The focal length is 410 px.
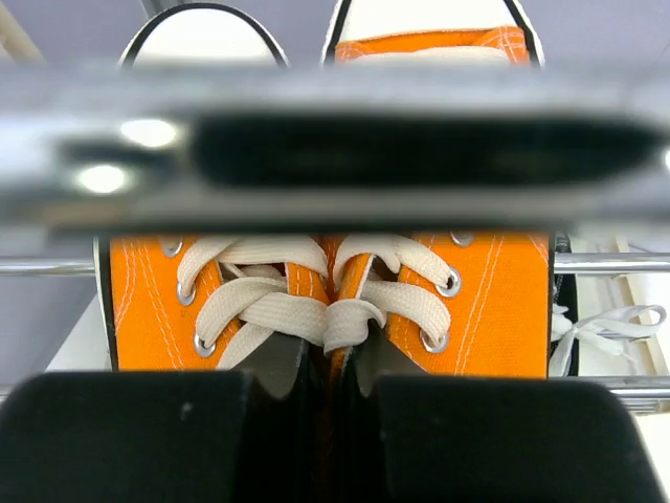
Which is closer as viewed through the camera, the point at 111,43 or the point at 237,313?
the point at 237,313

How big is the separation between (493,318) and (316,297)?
5.6cm

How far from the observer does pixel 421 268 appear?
117mm

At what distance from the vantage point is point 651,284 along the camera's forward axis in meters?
0.37

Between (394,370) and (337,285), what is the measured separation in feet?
0.14

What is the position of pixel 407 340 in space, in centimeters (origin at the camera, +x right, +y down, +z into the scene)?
(2.0, 2.4, 11.6)

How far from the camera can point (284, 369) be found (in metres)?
0.08

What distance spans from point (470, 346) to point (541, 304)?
1.11 inches

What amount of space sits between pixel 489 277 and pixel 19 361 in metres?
0.41

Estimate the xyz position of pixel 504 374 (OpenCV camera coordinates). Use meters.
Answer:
(0.051, 0.036, 0.123)

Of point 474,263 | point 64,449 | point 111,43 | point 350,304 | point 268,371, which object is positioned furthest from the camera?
point 111,43

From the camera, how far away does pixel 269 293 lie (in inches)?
4.41

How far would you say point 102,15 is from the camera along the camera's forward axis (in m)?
0.32

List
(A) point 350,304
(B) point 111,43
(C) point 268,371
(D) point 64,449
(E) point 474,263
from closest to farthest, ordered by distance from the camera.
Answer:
(D) point 64,449, (C) point 268,371, (A) point 350,304, (E) point 474,263, (B) point 111,43

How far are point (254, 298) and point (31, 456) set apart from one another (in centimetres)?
8.2

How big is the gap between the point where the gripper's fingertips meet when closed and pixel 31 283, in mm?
323

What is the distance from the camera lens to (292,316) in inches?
4.14

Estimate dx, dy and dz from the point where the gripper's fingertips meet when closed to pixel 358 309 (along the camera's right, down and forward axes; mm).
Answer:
(9, -4, -45)

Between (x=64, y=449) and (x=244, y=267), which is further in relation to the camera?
(x=244, y=267)

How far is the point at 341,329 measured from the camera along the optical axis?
0.10m

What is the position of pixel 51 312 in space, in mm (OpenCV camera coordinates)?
(-261, 54, 373)

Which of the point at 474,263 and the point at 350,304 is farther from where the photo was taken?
the point at 474,263

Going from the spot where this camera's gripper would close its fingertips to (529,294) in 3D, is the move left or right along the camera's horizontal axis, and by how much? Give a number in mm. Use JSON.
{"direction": "right", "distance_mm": 64}

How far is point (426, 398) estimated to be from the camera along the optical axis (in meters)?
0.03

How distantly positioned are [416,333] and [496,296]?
3.0 centimetres

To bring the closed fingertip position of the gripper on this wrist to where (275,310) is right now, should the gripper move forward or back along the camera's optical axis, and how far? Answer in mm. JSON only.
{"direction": "back", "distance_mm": 41}

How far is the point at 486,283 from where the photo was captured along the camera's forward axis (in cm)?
12.6
